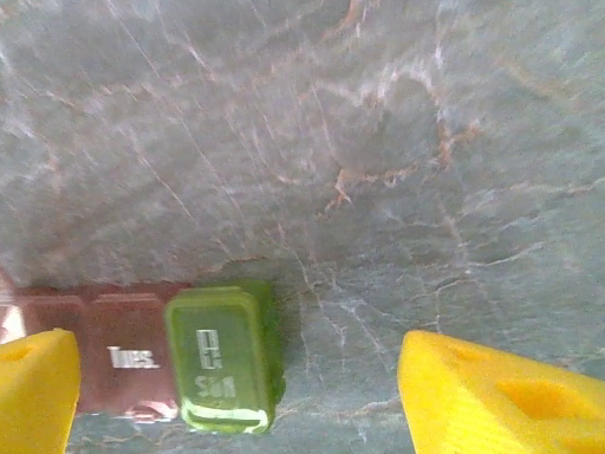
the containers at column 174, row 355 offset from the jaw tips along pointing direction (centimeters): 3.1
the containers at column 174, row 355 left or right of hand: left
